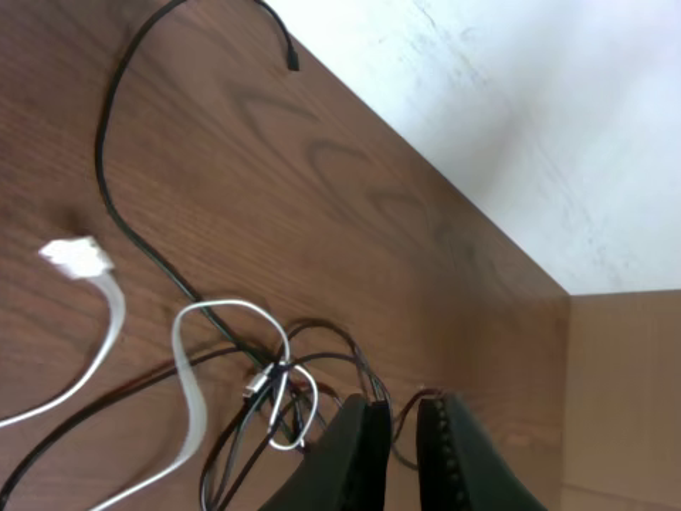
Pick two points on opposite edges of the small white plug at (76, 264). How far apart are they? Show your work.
Actual size ≈ 2.7 cm
Opposite edges: (74, 239), (78, 279)
Size in pixels = sqrt((78 - 74)^2 + (279 - 239)^2) = 40 px
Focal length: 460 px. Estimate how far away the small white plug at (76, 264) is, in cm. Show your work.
Depth = focal length * actual size / size in pixels = 460 * 2.7 / 40 = 31.1 cm
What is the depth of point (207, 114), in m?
0.396
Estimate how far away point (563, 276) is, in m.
0.990
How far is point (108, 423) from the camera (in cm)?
31.7
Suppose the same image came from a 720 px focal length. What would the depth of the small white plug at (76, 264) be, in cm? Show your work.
Depth = focal length * actual size / size in pixels = 720 * 2.7 / 40 = 48.6 cm
